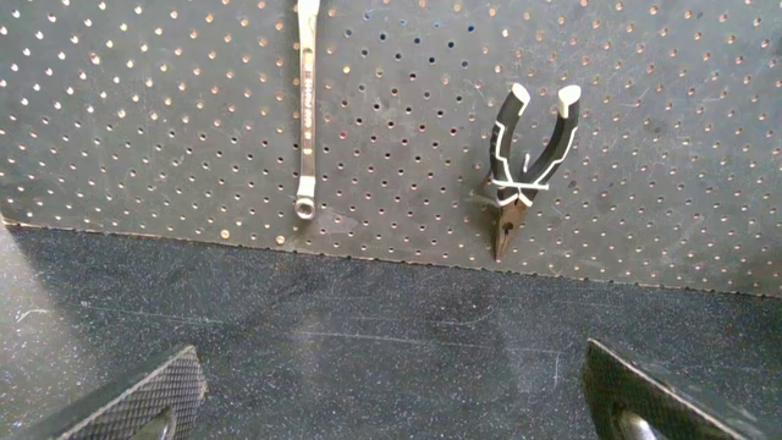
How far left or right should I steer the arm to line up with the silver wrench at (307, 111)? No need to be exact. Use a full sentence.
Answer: The lateral shift required before the jaws line up with the silver wrench at (307, 111) is 75mm to the left.
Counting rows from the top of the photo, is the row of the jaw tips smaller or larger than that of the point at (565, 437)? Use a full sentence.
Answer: The row number is smaller for the jaw tips.
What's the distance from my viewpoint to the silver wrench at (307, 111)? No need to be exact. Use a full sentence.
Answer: From the lens, the silver wrench at (307, 111) is about 311mm away.
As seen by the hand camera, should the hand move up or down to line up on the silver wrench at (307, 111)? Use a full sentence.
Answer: For the jaws to point directly at the silver wrench at (307, 111), the camera frame direction is up.
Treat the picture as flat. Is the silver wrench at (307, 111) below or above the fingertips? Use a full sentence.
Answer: The silver wrench at (307, 111) appears above the fingertips in the picture.
